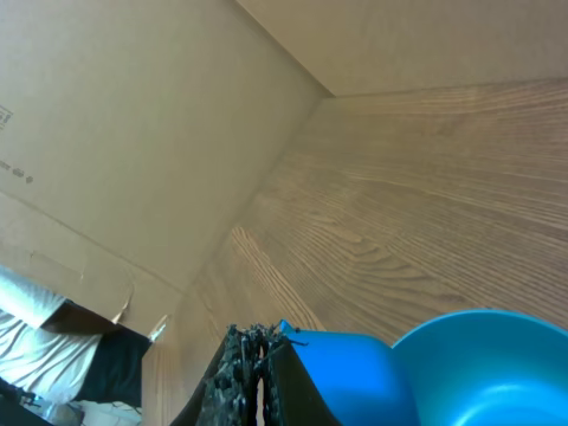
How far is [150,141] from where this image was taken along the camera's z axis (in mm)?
887

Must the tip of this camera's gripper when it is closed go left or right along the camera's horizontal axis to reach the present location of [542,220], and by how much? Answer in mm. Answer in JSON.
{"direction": "right", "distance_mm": 236}

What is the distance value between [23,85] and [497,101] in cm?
88.1

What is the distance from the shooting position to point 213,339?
72.5cm

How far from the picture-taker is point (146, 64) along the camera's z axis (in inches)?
32.81

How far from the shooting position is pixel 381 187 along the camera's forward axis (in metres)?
0.573

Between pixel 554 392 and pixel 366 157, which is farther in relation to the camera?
pixel 366 157

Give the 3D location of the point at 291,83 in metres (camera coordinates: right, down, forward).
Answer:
(0.018, -0.319, 0.946)

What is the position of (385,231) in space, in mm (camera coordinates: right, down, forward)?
(133, 24, 511)

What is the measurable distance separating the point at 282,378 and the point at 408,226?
1.446ft

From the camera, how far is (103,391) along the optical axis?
1252mm

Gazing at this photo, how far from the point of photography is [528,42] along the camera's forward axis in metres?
0.409

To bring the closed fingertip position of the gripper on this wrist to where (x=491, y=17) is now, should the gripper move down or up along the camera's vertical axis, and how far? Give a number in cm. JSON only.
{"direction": "up", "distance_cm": 24.0}

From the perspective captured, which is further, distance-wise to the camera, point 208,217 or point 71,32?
point 208,217

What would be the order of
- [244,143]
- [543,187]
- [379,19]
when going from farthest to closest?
[244,143] → [379,19] → [543,187]

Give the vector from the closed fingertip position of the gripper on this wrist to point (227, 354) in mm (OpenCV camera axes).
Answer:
(-7, -6, -18)

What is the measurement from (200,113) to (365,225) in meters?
0.532

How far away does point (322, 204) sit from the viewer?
685 millimetres

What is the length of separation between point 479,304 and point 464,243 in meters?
0.073

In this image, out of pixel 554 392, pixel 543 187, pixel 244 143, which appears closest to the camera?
pixel 554 392

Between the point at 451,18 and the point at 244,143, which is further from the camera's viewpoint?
the point at 244,143

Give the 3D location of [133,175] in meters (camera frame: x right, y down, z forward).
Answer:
(-0.359, -0.089, 0.897)

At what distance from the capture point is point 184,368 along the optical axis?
0.757 m

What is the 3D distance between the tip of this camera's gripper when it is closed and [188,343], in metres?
0.782

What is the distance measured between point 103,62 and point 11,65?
0.184m

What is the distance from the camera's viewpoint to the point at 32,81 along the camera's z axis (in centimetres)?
78.6

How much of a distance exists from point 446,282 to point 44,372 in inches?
51.33
